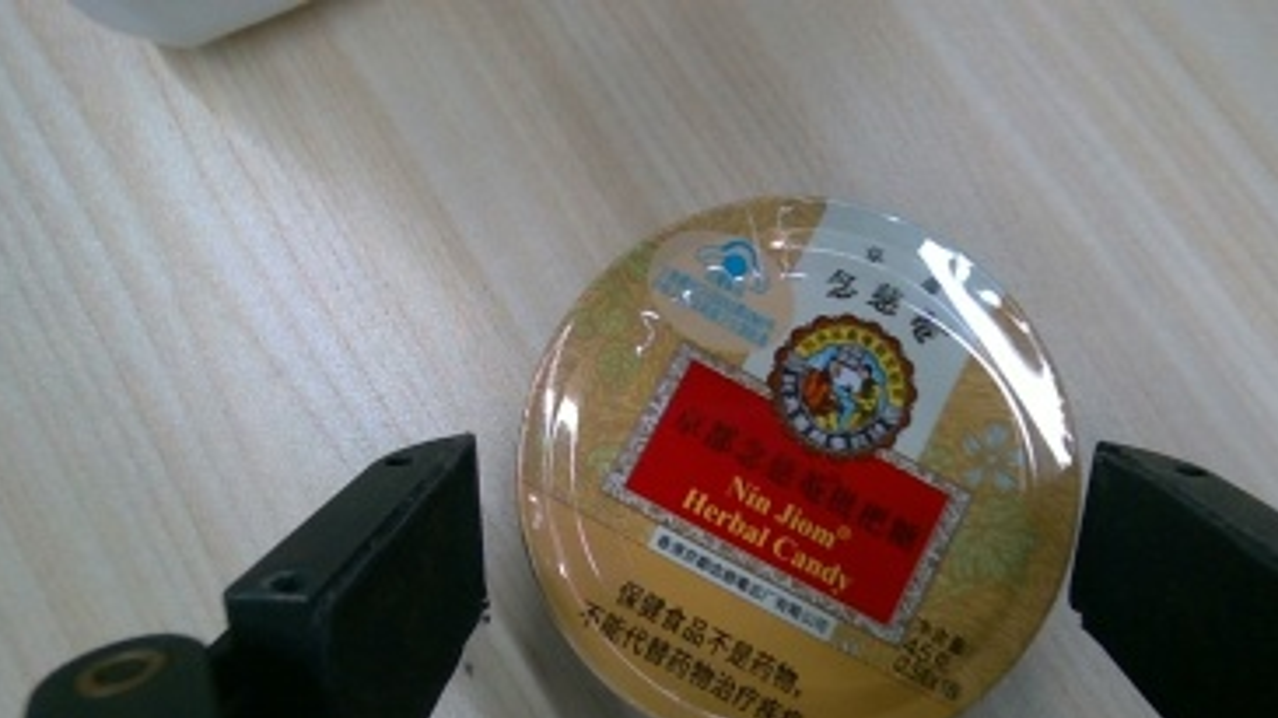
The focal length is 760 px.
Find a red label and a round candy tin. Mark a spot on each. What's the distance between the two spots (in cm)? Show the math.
Red label: at (831, 516), depth: about 9.5 cm
Round candy tin: at (800, 471), depth: about 9.5 cm
Difference in the image plane: about 0.7 cm
Depth difference = 9.5 - 9.5 = 0.0 cm
Straight-line distance = sqrt(difference in the image plane^2 + depth difference^2) = sqrt(0.7^2 + 0.0^2) = 0.7 cm
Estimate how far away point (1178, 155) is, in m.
0.129
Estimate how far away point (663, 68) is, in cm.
12.5
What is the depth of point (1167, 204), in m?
0.128
